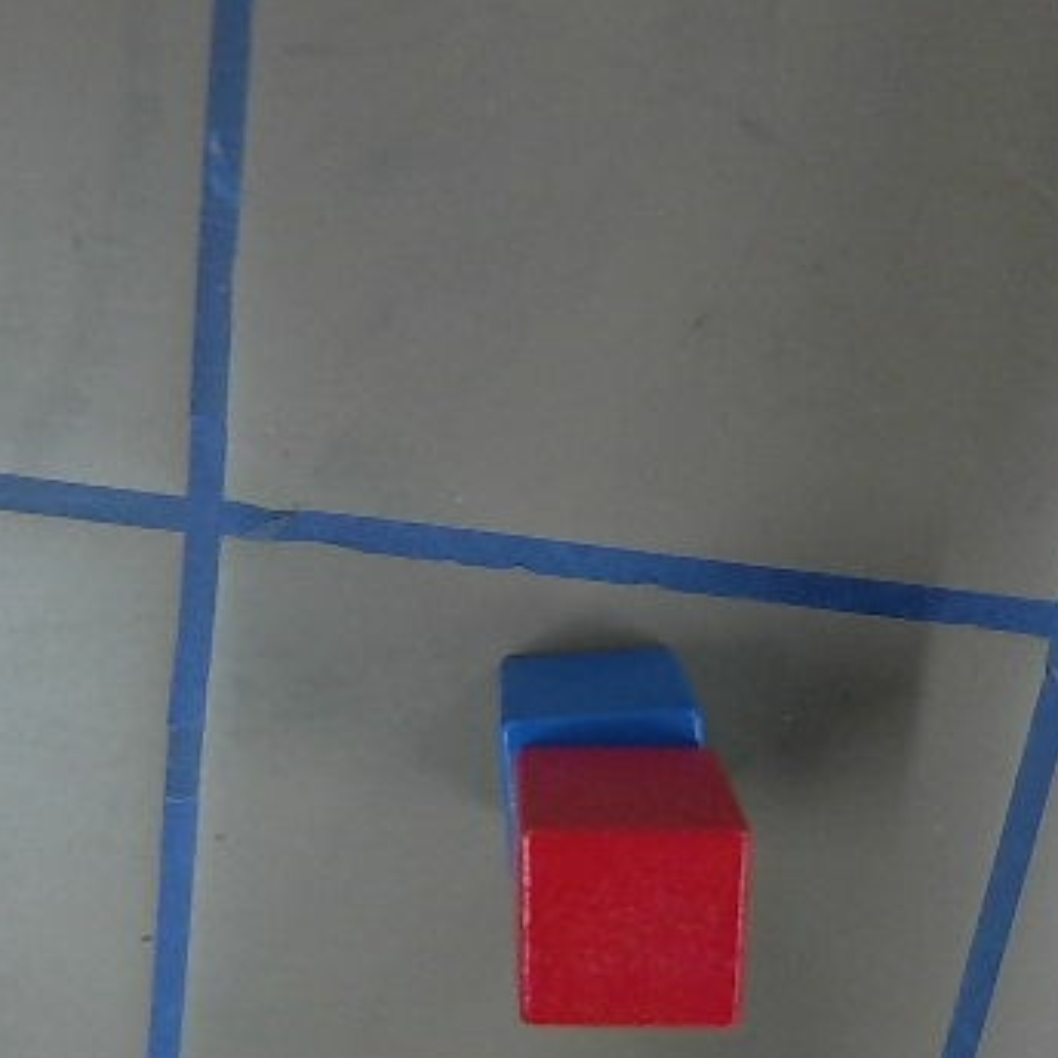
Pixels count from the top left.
The red block lies at roughly 30.4cm from the camera.
Width-wise, the red block comes in at 4.8cm.
